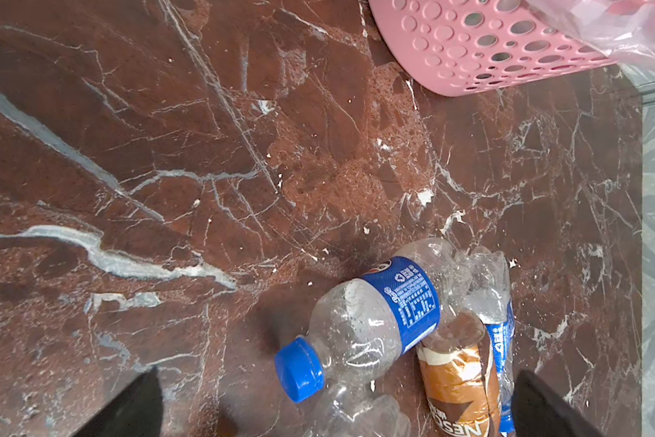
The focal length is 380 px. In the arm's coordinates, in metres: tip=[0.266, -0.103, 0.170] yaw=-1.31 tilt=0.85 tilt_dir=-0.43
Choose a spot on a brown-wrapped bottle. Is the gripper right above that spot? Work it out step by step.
Brown-wrapped bottle: pixel (458, 392)
Spot straight below the gripper: (169, 308)
Offset right in the image ≈ 0.198 m
Offset up in the image ≈ -0.069 m
Image right, in the arm's axes = (cos(yaw), sin(yaw)) = (cos(-1.31), sin(-1.31)) = (0.258, -0.966)
Image up, in the arm's axes = (-sin(yaw), cos(yaw)) = (0.966, 0.258)
Move = offset right × image right + offset up × image up = 0.198 × (0.258, -0.966) + (-0.069) × (0.966, 0.258) = (-0.016, -0.209) m
Goal = tip + move = (0.266, -0.103) + (-0.016, -0.209) = (0.250, -0.312) m
Distance to move = √((-0.016)² + (-0.209)²) = 0.210 m
Lined up (within 0.02 m)? 0.210 ≥ 0.02, so no
